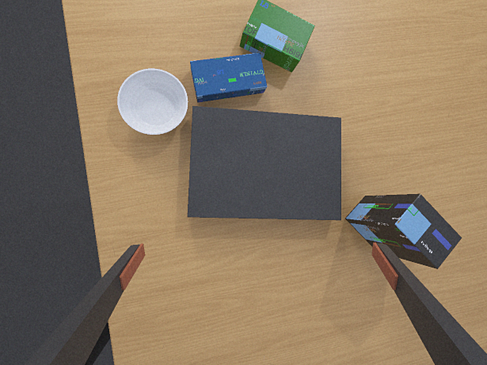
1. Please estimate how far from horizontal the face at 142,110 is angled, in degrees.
0
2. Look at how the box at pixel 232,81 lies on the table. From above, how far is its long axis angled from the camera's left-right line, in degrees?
12
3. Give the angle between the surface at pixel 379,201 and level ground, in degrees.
90
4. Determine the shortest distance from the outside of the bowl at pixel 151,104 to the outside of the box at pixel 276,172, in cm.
0.6
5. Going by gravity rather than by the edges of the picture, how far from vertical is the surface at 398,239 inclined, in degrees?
0
